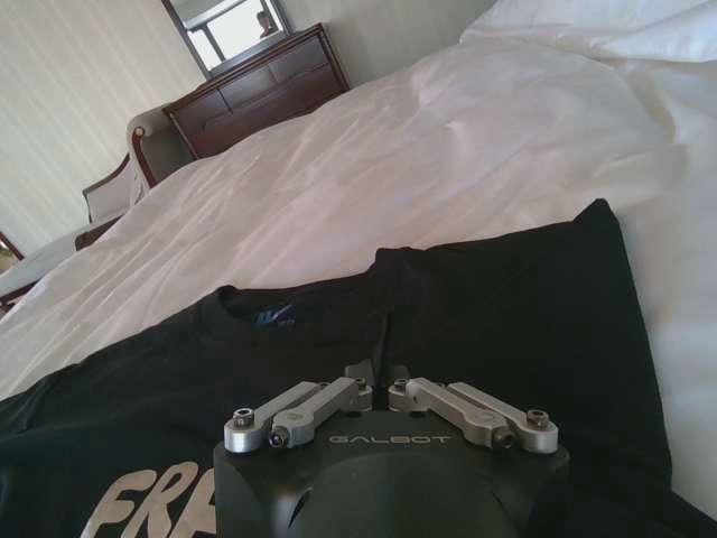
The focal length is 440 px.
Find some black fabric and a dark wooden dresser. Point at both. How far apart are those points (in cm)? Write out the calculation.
Black fabric: at (527, 316), depth ≈ 24.3 cm
Dark wooden dresser: at (285, 83), depth ≈ 270.9 cm
Gap in the image plane ≈ 130.0 cm
Depth gap = 270.9 - 24.3 = 246.6 cm
Straight-line distance = √(gap in the image plane² + depth gap²) = √(130.0² + 246.6²) = 278.8 cm
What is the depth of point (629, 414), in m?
0.17
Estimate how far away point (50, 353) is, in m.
0.51
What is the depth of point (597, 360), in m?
0.20
